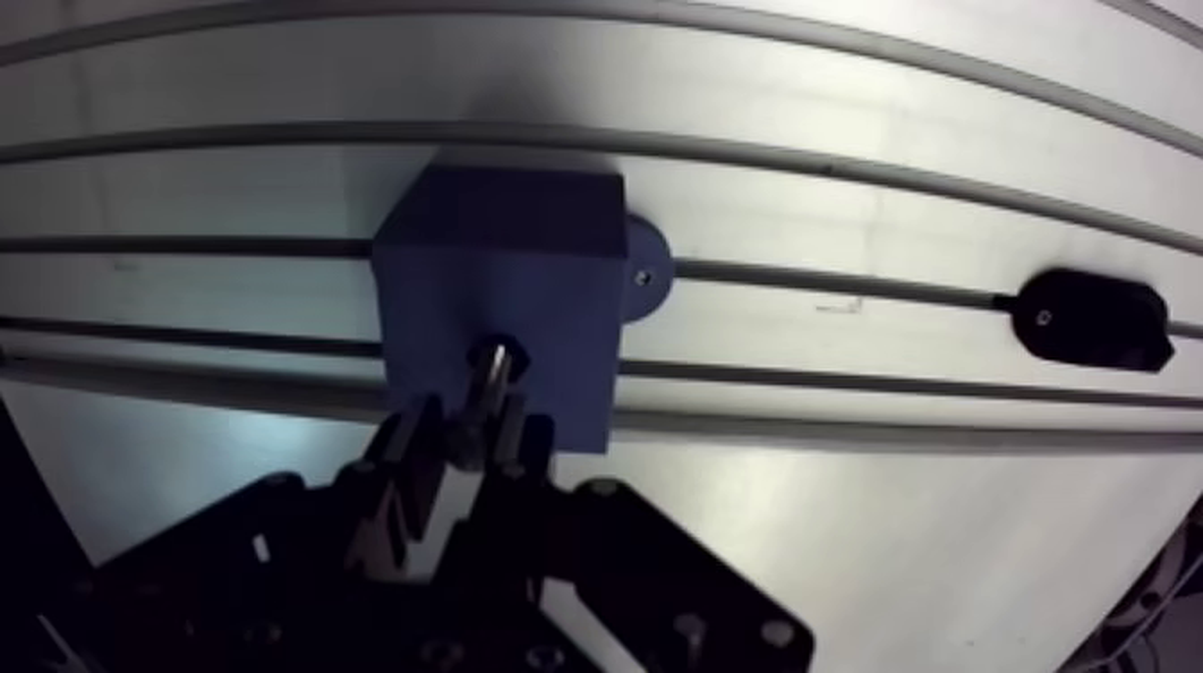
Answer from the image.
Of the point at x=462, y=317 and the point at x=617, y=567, the point at x=462, y=317 is lower.
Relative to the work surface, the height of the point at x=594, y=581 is 16.3 centimeters.
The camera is 24.5 centimeters above the work surface.
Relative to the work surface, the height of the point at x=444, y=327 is 6.8 centimeters.
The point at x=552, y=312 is 6.8 centimeters above the work surface.
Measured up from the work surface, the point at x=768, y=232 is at 0.0 centimeters.
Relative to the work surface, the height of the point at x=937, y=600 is 0.0 centimeters.
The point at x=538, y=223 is 4.8 centimeters above the work surface.
